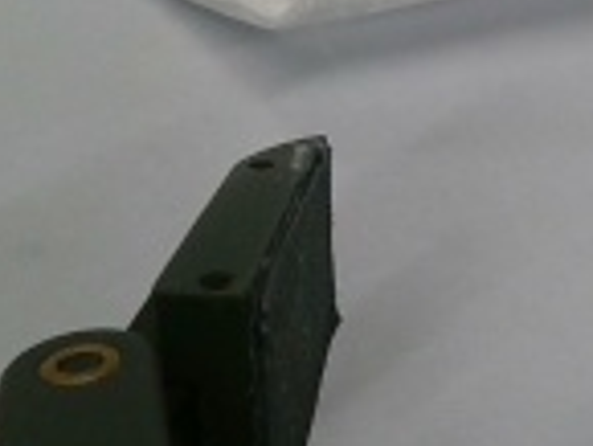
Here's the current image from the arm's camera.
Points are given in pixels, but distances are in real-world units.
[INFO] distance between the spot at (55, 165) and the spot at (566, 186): 8.6 cm
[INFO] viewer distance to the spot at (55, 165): 14.9 cm
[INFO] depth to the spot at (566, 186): 15.5 cm
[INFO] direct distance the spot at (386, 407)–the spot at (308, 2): 7.1 cm
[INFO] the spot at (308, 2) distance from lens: 15.6 cm
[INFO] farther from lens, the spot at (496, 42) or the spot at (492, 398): the spot at (496, 42)
